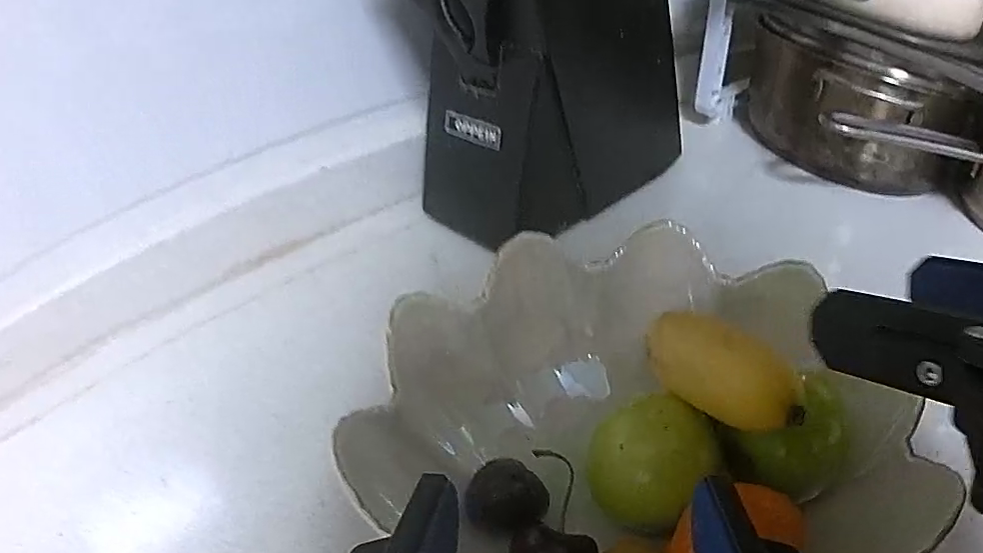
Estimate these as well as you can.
<question>What's the spatial distance between the black knife block at (578, 121) and the banana at (711, 364)? A rough figure will do.</question>
<answer>Somewhere around 7 inches.</answer>
<question>Tell me the width of the banana at (711, 364) in the real world. A rough figure will do.</question>
<answer>Around 1 inch, I'd say.</answer>
<question>Can you tell how far the scalloped bowl at (511, 373) is from the camera? A rough figure will do.</question>
<answer>10 inches, roughly.</answer>
<question>I'm trying to tell which is farther from the camera, the banana at (711, 364) or the black knife block at (578, 121).</question>
<answer>The black knife block is the more distant one.</answer>
